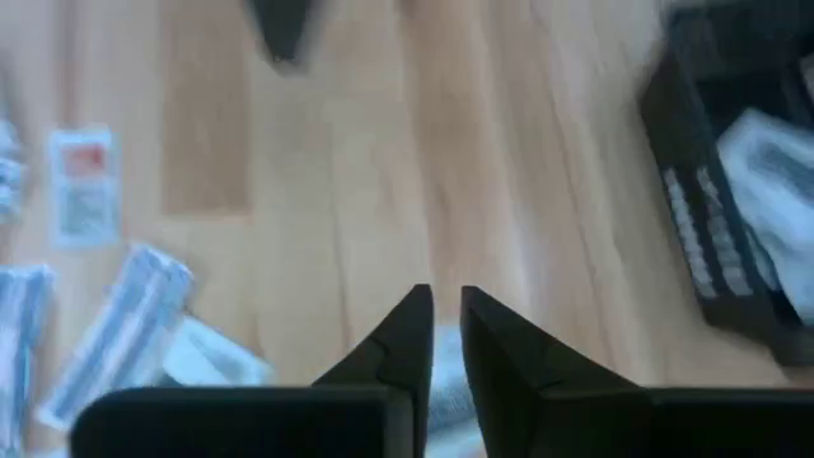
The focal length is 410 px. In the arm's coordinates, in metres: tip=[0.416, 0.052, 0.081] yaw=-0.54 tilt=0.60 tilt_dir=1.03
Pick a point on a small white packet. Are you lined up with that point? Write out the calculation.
Small white packet: at (83, 154)
Spot straight below the gripper: (428, 312)
Error right in the image ≈ -0.179 m
Error up in the image ≈ 0.078 m
Image right, in the arm's axes = (cos(yaw), sin(yaw)) = (cos(-0.54), sin(-0.54)) = (0.858, -0.514)
Image up, in the arm's axes = (-sin(yaw), cos(yaw)) = (0.514, 0.858)
Move = error right · image right + error up · image up = -0.179 · (0.858, -0.514) + 0.078 · (0.514, 0.858) = (-0.113, 0.159) m
Goal = tip + move = (0.416, 0.052) + (-0.113, 0.159) = (0.303, 0.211) m
Length of the move = √((-0.113)² + 0.159²) = 0.195 m
Lined up (within 0.02 m)? 0.195 ≥ 0.02, so no
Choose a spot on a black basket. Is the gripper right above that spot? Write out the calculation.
Black basket: at (739, 43)
Spot straight below the gripper: (428, 312)
Error right in the image ≈ 0.150 m
Error up in the image ≈ 0.127 m
Image right, in the arm's axes = (cos(yaw), sin(yaw)) = (cos(-0.54), sin(-0.54)) = (0.858, -0.514)
Image up, in the arm's axes = (-sin(yaw), cos(yaw)) = (0.514, 0.858)
Move = error right · image right + error up · image up = 0.150 · (0.858, -0.514) + 0.127 · (0.514, 0.858) = (0.194, 0.032) m
Goal = tip + move = (0.416, 0.052) + (0.194, 0.032) = (0.610, 0.084) m
Length of the move = √(0.194² + 0.032²) = 0.197 m
Lined up (within 0.02 m)? 0.197 ≥ 0.02, so no
